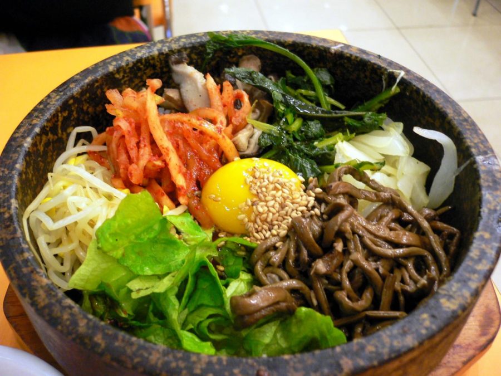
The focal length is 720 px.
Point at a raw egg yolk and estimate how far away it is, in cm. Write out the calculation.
Location: (236, 191)
Opposite edges: (209, 214), (274, 160)
Size in pixels = √((274 − 209)² + (214 − 160)²) = 85 px
Actual size ≈ 3.7 cm
Distance = focal length × actual size / size in pixels = 720 × 3.7 / 85 = 31.3 cm
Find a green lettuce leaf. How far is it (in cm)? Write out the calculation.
Location: (293, 335)
Opposite edges: (243, 342), (340, 330)
Size in pixels = √((340 − 243)² + (342 − 330)²) = 98 px
Actual size ≈ 3.5 cm
Distance = focal length × actual size / size in pixels = 720 × 3.5 / 98 = 25.7 cm
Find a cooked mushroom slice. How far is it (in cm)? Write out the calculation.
Location: (261, 304)
Opposite edges: (231, 311), (293, 298)
Size in pixels = √((293 − 231)² + (311 − 298)²) = 63 px
Actual size ≈ 2.3 cm
Distance = focal length × actual size / size in pixels = 720 × 2.3 / 63 = 26.3 cm
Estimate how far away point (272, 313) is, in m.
0.26
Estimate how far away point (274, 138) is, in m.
0.33
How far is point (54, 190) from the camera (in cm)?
30.1
